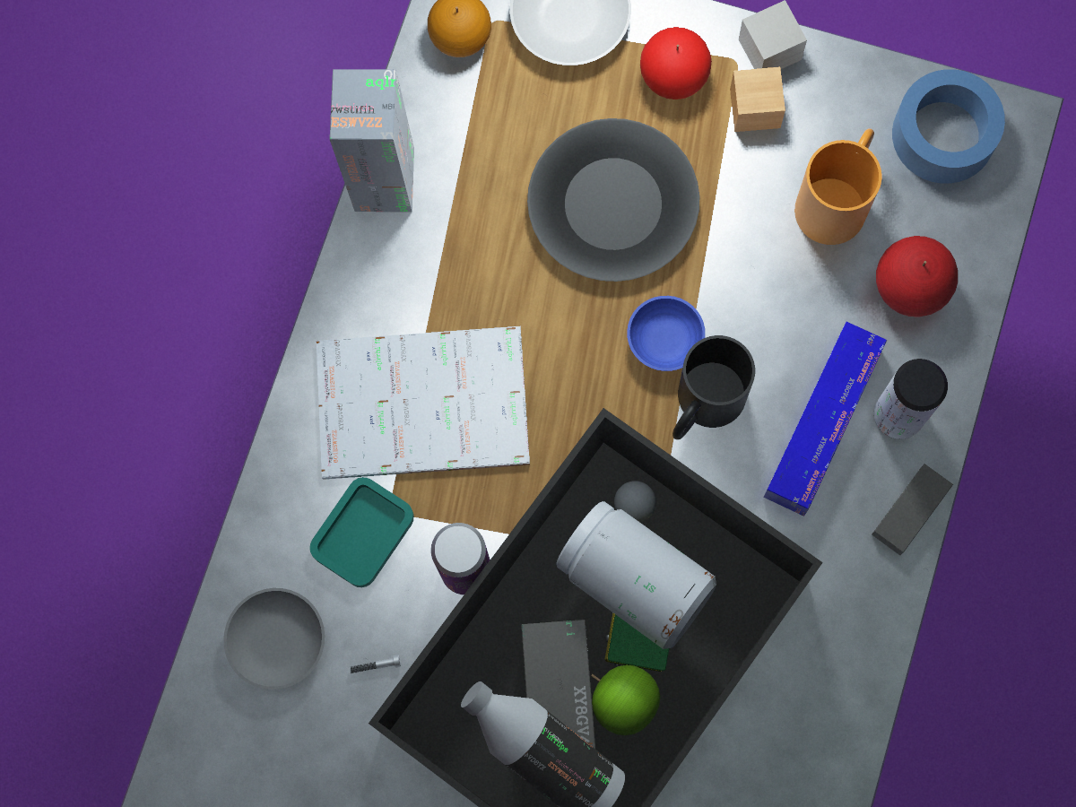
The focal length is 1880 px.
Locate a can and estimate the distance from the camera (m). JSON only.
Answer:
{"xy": [459, 555], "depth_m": 1.805}

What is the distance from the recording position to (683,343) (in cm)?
198.4

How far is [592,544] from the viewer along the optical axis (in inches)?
71.07

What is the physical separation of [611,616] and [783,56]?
0.628 metres

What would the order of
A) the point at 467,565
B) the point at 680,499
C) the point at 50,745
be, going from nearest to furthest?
the point at 467,565 → the point at 680,499 → the point at 50,745

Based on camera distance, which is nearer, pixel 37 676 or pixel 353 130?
pixel 353 130

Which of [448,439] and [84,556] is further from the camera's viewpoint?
[84,556]

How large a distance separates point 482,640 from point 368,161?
0.497m

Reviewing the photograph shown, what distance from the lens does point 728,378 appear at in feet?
6.476

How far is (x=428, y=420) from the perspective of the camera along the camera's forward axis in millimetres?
1965

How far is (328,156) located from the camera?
9.118ft

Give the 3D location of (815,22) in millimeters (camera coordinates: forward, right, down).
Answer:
(2812, 414, -568)

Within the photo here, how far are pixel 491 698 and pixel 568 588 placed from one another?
202 mm

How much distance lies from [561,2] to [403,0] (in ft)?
2.649

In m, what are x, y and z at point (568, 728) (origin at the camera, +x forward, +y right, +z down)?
(1.783, 0.028, 0.308)

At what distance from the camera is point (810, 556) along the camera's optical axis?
181.2 cm

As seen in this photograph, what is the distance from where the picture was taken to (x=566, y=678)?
72.10 inches

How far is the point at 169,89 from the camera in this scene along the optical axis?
2.810 m
